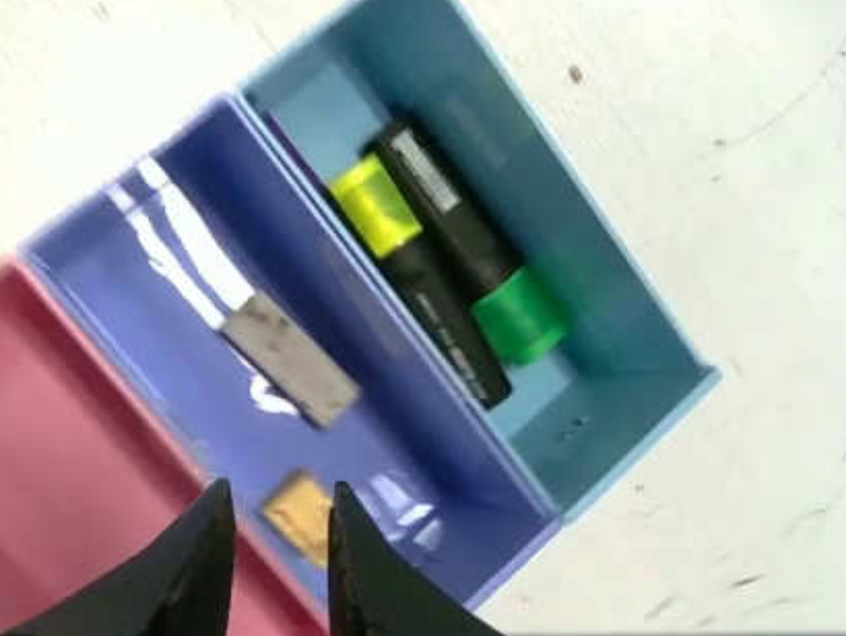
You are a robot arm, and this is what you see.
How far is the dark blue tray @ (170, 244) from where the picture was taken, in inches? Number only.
11.5
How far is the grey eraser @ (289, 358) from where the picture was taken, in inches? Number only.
11.5
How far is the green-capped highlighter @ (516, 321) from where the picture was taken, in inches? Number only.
12.1
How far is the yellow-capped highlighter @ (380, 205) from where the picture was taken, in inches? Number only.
11.4
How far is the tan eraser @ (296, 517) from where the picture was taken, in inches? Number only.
11.7
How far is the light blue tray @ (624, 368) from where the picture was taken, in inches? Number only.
12.1
